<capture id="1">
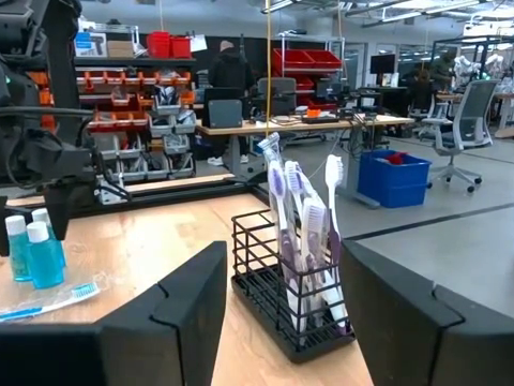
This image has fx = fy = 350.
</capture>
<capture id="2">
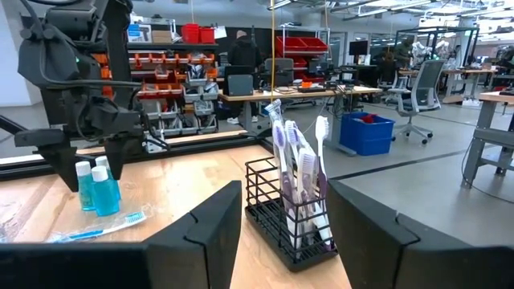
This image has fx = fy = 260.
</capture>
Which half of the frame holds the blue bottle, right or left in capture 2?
left
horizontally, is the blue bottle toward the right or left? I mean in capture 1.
left
